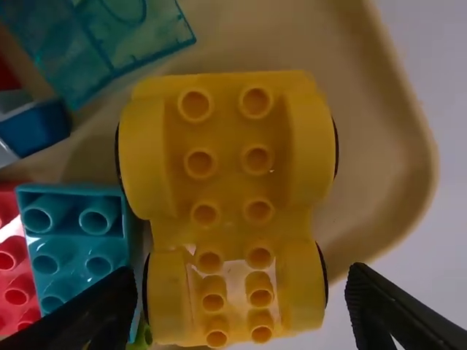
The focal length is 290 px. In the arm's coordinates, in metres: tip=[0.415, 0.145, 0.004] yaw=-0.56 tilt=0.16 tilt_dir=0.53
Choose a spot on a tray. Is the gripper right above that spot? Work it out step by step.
Tray: at (425, 156)
Going straight down, the gripper lands at: (241, 281)
Gap right in the picture ≈ 0.067 m
Gap up in the picture ≈ 0.038 m
Picture right, in the arm's axes = (cos(yaw), sin(yaw)) = (cos(-0.56), sin(-0.56)) = (0.847, -0.531)
Picture up, in the arm's axes = (-sin(yaw), cos(yaw)) = (0.531, 0.847)
Move = gap right × picture right + gap up × picture up = 0.067 × (0.847, -0.531) + 0.038 × (0.531, 0.847) = (0.077, -0.003) m
Target = tip + move = (0.415, 0.145) + (0.077, -0.003) = (0.492, 0.142) m
Length of the move = √(0.077² + (-0.003)²) = 0.077 m
Lined up (within 0.02 m)? 0.077 ≥ 0.02, so no
